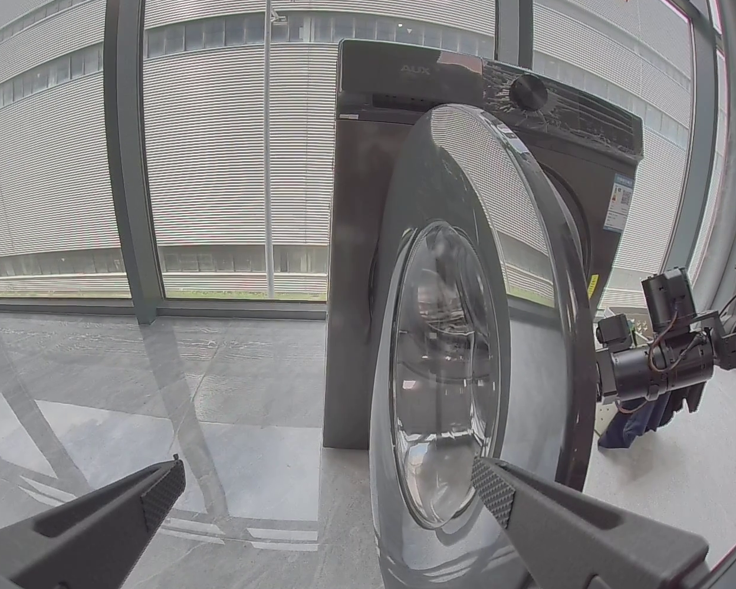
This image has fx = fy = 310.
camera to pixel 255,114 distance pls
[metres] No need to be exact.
1.01 metres.
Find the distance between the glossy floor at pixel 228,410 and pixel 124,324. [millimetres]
780 millimetres.
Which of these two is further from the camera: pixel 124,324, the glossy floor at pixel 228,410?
Pixel 124,324.
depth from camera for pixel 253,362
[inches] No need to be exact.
39 inches.
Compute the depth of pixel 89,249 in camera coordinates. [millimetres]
1067 millimetres.
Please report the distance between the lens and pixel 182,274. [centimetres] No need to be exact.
123 centimetres.
